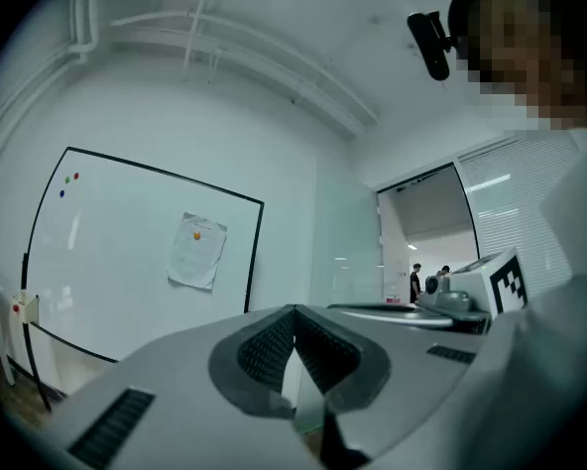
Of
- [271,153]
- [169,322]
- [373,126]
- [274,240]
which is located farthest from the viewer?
[373,126]

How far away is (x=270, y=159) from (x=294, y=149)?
0.36 m

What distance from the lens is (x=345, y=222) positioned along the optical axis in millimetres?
1260

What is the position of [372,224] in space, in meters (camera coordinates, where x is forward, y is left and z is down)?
(1.473, -0.830, -0.106)

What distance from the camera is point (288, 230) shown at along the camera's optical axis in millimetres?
1030

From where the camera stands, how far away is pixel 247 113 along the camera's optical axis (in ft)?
3.92

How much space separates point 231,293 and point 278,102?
6.794 ft

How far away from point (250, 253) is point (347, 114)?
2187mm

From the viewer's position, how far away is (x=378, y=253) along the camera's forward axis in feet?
4.71

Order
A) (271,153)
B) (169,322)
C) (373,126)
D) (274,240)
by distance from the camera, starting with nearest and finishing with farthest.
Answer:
(169,322) → (274,240) → (271,153) → (373,126)

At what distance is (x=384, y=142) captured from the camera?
1.55 m

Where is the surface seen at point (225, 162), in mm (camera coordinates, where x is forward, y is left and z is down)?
(1002, 513, -550)

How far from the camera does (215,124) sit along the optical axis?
1.01m

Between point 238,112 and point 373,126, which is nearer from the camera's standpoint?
point 238,112

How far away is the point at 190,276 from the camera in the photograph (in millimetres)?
564

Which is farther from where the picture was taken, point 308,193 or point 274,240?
point 308,193

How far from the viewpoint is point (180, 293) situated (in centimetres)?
52.8

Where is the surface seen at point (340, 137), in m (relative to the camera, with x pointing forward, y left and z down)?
(2.028, -0.741, -1.522)

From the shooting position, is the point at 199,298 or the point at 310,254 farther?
the point at 310,254

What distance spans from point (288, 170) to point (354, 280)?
1.13 metres

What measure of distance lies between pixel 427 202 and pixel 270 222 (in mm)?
2941

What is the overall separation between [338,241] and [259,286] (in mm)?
697

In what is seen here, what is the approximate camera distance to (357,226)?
1332 millimetres
